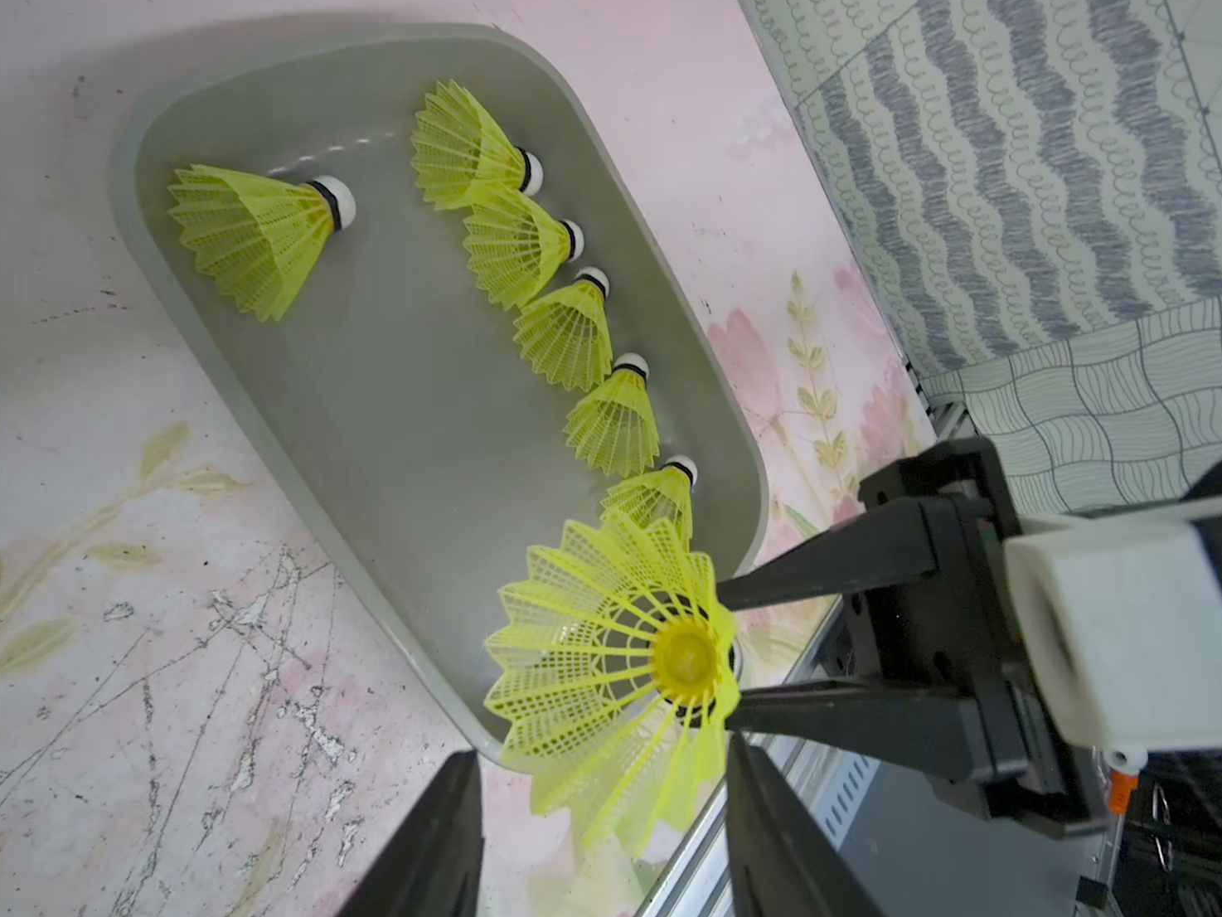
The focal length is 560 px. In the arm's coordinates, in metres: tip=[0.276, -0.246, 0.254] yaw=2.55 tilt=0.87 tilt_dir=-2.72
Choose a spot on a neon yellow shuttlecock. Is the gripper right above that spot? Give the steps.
Neon yellow shuttlecock: at (255, 222)
Where the gripper would land: (500, 733)
Offset right in the image ≈ -0.070 m
Offset up in the image ≈ 0.179 m
Image right, in the arm's axes = (cos(yaw), sin(yaw)) = (cos(2.55), sin(2.55)) = (-0.830, 0.558)
Image up, in the arm's axes = (-sin(yaw), cos(yaw)) = (-0.558, -0.830)
Move = offset right * image right + offset up * image up = -0.070 * (-0.830, 0.558) + 0.179 * (-0.558, -0.830) = (-0.042, -0.188) m
New position = tip + move = (0.276, -0.246) + (-0.042, -0.188) = (0.234, -0.434) m
Length of the move = sqrt((-0.042)^2 + (-0.188)^2) = 0.193 m
Lined up (within 0.02 m)? 0.193 >= 0.02, so no
